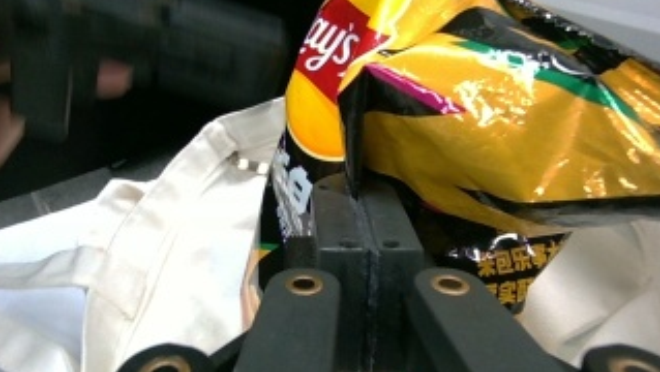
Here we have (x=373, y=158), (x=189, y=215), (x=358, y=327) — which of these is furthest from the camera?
(x=189, y=215)

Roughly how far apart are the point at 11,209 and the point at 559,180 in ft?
4.557

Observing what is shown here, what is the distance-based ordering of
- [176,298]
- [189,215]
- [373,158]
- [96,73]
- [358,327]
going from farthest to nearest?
[189,215] > [176,298] > [96,73] > [373,158] > [358,327]

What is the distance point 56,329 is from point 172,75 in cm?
19.5

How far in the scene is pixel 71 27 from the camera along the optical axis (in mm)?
120

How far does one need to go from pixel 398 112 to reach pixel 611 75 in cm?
3.9

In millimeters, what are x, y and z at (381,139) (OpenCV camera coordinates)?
(11, -10, 100)

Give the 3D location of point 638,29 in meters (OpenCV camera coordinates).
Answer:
(0.801, -0.407, 1.197)

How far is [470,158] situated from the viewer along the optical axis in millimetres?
89

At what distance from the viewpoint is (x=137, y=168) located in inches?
52.06

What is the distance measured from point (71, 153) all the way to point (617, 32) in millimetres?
1512

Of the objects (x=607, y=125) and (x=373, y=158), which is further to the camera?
(x=373, y=158)

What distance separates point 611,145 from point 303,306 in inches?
2.41

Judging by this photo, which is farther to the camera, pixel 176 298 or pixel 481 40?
pixel 176 298

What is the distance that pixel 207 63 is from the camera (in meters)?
0.149

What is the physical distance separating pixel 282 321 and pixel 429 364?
2.4 centimetres

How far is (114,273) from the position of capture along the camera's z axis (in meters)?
0.237

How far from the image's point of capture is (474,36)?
0.092 metres

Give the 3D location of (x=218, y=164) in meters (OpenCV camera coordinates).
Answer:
(-0.074, -0.014, 0.294)

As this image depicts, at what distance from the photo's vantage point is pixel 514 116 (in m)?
0.086

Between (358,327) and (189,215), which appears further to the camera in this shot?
(189,215)

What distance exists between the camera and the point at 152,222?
26.6 centimetres

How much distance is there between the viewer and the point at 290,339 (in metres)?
0.058
